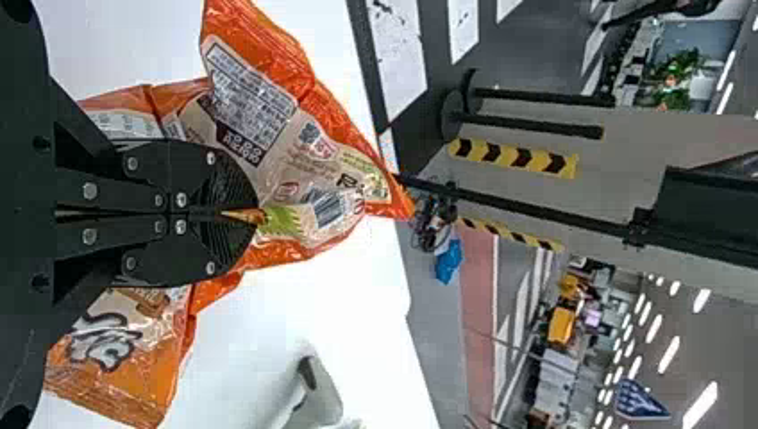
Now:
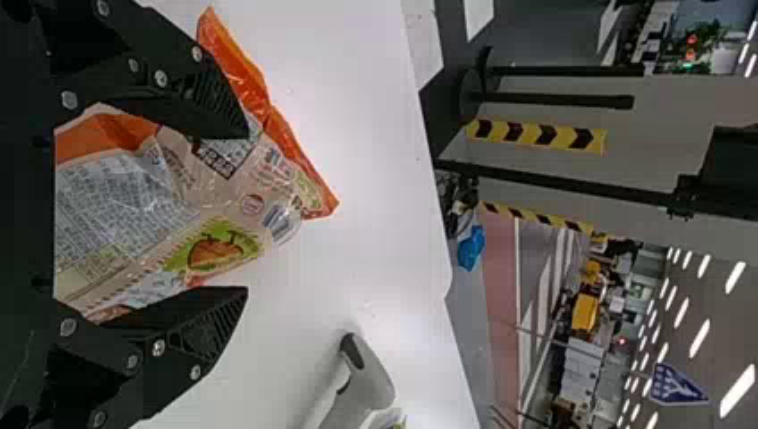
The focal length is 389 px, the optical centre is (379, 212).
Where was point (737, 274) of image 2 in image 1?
[705, 296]
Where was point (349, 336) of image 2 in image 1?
[306, 359]
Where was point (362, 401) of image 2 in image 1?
[313, 418]
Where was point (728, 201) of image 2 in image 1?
[675, 235]
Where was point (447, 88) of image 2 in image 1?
[431, 108]
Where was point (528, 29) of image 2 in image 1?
[512, 53]
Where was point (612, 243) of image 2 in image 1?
[589, 260]
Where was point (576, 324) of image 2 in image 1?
[552, 336]
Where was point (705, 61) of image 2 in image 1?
[684, 87]
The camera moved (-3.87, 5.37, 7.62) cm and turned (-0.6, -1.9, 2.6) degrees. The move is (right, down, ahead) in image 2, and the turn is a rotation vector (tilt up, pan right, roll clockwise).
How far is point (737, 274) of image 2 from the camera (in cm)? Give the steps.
In image 1: (705, 296)
Lens distortion: small
Without the rotation = (705, 296) rotated by (0.6, 1.9, -2.6) degrees = (730, 279)
Shift in x = 730 − 737 = -7 px, too small to triangulate
Depth ≈ 738.8 cm
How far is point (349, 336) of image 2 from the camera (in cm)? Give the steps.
In image 1: (306, 359)
Lens distortion: small
Without the rotation = (306, 359) rotated by (0.6, 1.9, -2.6) degrees = (326, 356)
Shift in x = 326 − 349 = -23 px
Pixels from centre = 326 − 379 = -53 px
Depth = (focal length × move right − pixels from centre × move ahead) / shift = (389 × (-3.87) − (-53) × 7.62) / (-23) = (-1505.43 − (-403.86)) / (-23) = -1101.57 / (-23) = 47.9 cm
